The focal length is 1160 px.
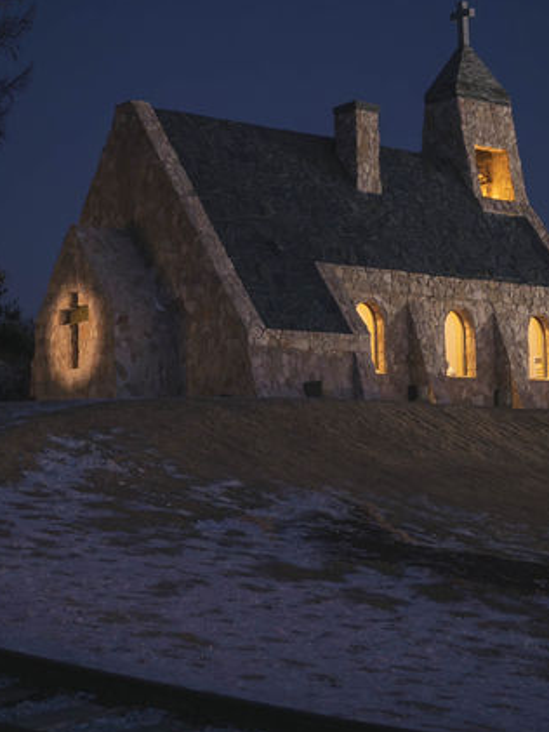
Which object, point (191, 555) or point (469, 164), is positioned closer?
point (191, 555)

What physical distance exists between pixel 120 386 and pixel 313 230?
21.9ft

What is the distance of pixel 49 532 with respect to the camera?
43.2 feet

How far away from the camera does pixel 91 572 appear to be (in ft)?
37.4

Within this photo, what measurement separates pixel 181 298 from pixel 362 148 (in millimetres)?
8111

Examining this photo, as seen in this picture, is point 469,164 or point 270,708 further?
point 469,164

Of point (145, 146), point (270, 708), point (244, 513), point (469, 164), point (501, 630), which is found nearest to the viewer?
point (270, 708)

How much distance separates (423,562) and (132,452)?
599 cm

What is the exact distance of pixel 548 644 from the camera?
1024 cm

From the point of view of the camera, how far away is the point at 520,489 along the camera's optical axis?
20.2 metres

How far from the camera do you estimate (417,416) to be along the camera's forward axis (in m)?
23.9

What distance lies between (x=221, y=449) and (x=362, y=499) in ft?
8.92

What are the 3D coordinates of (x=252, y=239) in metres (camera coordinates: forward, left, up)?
(29.15, 0.54, 3.19)

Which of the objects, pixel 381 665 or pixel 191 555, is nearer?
pixel 381 665

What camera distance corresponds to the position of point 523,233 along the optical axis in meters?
36.3

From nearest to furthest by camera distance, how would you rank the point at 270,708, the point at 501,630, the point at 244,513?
the point at 270,708 → the point at 501,630 → the point at 244,513

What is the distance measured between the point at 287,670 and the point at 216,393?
1938cm

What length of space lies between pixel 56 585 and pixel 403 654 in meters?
3.38

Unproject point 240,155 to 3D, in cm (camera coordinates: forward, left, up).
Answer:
(3140, 92, 570)

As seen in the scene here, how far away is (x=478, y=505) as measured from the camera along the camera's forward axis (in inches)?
731

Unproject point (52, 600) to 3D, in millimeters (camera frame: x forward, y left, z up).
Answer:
(9968, 1897, -2009)

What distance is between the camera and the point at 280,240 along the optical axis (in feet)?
97.2

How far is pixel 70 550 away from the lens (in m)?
12.4
